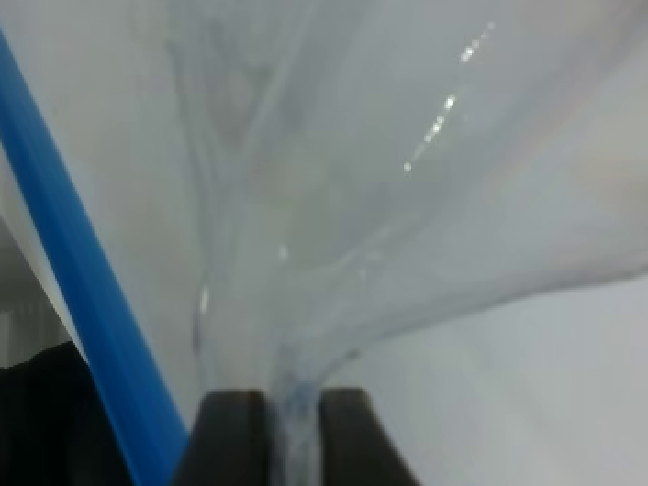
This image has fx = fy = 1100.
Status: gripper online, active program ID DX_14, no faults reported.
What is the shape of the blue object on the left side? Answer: long, straight and narrow
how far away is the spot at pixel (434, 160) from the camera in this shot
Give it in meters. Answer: It's about 0.273 meters away.
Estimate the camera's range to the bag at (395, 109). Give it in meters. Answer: It's 0.288 meters away.
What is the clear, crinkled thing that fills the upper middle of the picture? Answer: transparent plastic, like a bag
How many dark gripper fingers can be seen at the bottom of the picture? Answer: There are two dark gripper fingers.
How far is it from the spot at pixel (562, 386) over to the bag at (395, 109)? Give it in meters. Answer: Around 0.090 meters.
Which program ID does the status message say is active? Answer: DX_14
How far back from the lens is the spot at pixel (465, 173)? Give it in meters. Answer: 0.264 meters or so.
